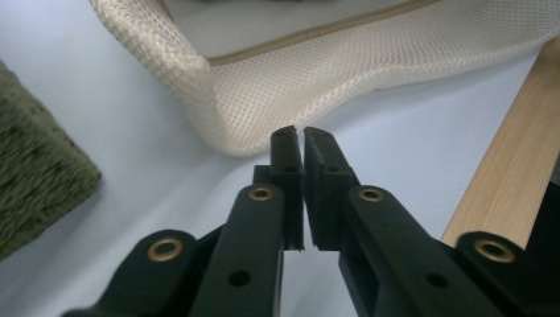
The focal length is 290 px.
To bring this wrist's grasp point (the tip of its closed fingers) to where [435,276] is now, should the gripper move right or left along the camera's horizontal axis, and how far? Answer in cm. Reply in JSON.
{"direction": "right", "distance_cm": 2.3}

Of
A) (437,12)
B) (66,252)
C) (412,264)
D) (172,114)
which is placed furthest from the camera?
(437,12)

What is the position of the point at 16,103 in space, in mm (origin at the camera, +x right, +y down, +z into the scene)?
(-94, -20, 101)

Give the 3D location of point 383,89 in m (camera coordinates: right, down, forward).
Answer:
(0.073, -0.049, 0.203)

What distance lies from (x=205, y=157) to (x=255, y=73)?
0.069 m

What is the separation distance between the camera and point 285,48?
20.8cm

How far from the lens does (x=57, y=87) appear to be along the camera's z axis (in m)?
0.184

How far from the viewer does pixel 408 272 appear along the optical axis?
50mm

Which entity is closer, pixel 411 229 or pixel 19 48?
pixel 411 229

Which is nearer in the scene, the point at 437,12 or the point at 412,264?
the point at 412,264

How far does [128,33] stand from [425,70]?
0.189 meters

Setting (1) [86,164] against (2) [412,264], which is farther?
(1) [86,164]

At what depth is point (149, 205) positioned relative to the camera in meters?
0.150

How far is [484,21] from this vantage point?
0.783ft

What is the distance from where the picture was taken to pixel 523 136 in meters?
0.195

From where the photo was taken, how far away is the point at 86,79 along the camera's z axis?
19.0 cm

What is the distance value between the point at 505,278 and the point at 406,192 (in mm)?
117

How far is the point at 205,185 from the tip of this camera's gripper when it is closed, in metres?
0.071

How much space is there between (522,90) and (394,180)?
146mm

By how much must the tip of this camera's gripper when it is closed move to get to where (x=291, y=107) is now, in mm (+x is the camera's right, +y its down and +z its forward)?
(2, -27, 72)

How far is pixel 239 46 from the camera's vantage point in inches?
8.00

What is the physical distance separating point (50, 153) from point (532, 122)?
29.0 centimetres

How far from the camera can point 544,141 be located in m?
0.194

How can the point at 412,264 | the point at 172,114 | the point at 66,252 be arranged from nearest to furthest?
the point at 412,264
the point at 66,252
the point at 172,114

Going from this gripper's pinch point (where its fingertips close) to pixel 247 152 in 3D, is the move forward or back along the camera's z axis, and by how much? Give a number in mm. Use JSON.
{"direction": "forward", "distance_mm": 56}

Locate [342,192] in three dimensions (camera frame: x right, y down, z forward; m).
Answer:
(0.017, 0.009, 0.080)

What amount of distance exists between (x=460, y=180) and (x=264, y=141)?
0.391 ft
